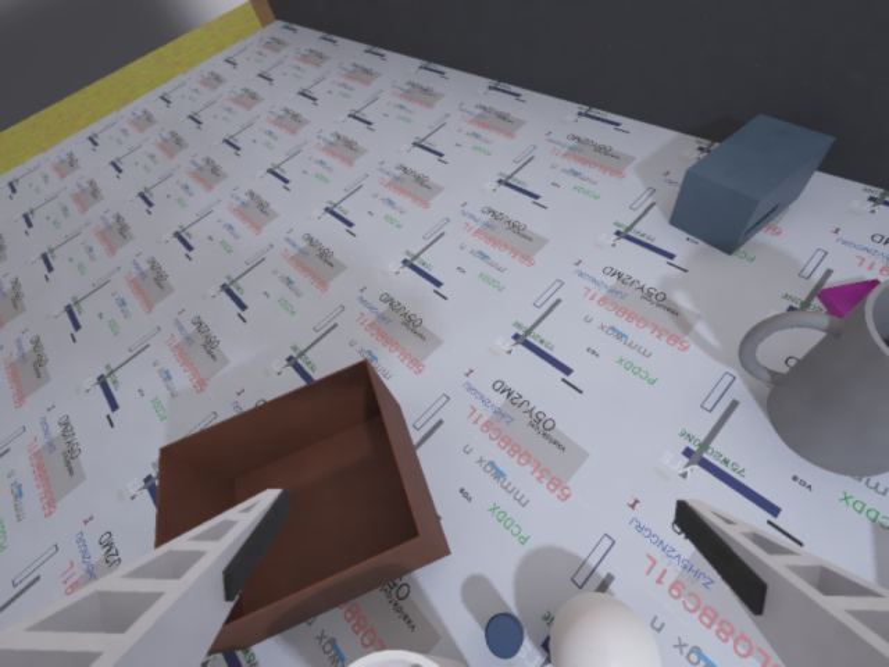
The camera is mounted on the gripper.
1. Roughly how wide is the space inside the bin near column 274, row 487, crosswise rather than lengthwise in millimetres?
122 millimeters.
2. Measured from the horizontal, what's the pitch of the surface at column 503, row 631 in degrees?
0 deg.
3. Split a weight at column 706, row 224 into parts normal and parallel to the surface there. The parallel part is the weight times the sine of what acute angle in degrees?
90 deg.
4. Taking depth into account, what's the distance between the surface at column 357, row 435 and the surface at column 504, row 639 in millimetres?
183 millimeters.
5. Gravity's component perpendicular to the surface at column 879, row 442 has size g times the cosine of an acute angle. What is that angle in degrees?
90 deg.
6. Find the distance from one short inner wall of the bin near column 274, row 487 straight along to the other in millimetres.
153 millimeters.
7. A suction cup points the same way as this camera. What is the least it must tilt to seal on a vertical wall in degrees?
55 deg.
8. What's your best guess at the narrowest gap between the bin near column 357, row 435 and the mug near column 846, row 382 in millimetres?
236 millimeters.
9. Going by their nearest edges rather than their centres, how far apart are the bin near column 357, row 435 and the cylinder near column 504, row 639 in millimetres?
46 millimeters.
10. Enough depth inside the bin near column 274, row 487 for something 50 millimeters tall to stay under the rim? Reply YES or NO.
YES.
